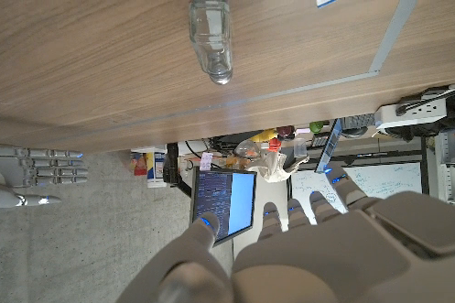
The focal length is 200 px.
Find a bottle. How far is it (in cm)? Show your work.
Pixel: (211, 37)
Opposite edges: (192, 43), (231, 41)
Size in pixels = √((231 − 192)² + (43 − 41)²) = 39 px
True size ≈ 3.8 cm
Depth = focal length × true size / size in pixels = 200 × 3.8 / 39 = 19.5 cm
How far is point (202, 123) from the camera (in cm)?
59.1
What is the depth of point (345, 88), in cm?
41.7
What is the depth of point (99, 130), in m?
0.602
